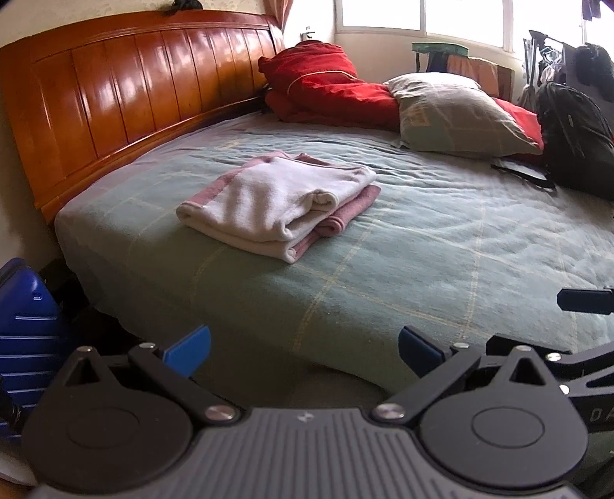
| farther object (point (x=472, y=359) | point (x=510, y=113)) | point (x=510, y=113) |
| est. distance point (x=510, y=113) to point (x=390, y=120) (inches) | 21.4 |
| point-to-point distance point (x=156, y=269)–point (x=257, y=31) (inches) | 56.3 |
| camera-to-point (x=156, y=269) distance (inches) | 14.6 |
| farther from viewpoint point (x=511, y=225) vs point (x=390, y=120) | point (x=390, y=120) |
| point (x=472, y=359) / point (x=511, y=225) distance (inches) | 18.3 |
